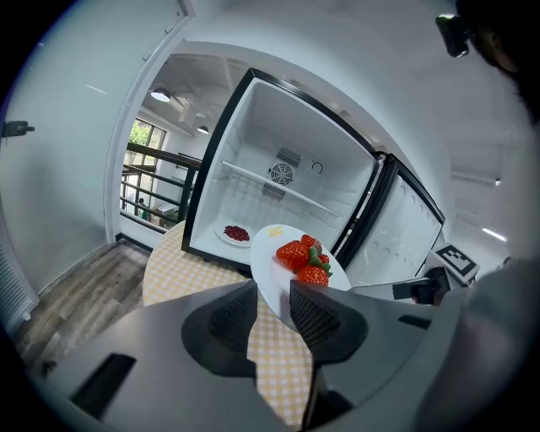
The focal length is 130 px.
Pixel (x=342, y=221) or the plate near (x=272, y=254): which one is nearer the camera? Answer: the plate near (x=272, y=254)
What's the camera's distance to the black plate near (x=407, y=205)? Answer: not in frame
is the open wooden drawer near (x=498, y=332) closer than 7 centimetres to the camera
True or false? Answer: not in frame
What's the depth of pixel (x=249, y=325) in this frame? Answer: 9.0 centimetres
